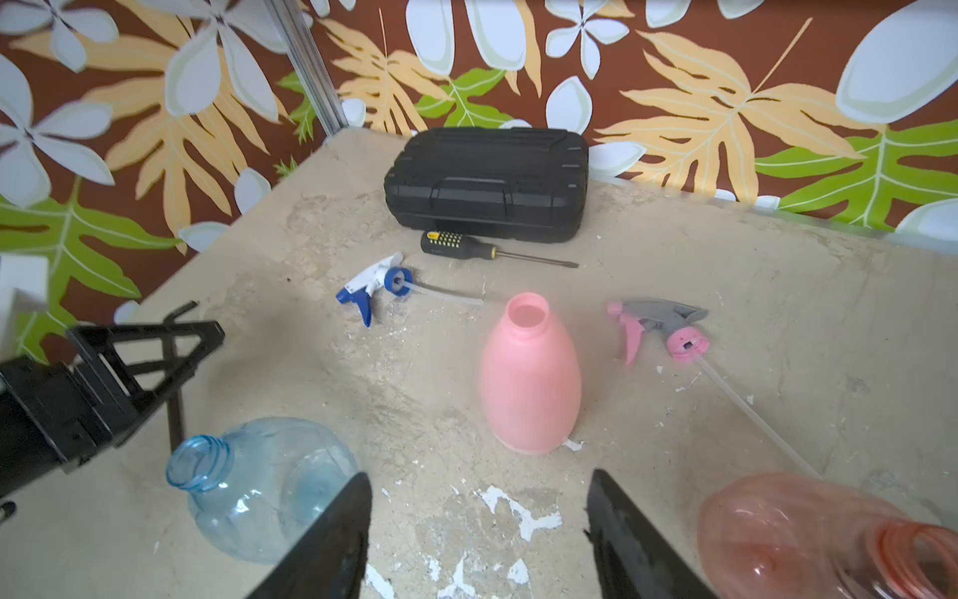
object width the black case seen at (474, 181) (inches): 5.5
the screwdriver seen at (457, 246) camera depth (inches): 15.8
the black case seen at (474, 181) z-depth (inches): 15.5
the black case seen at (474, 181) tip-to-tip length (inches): 9.6
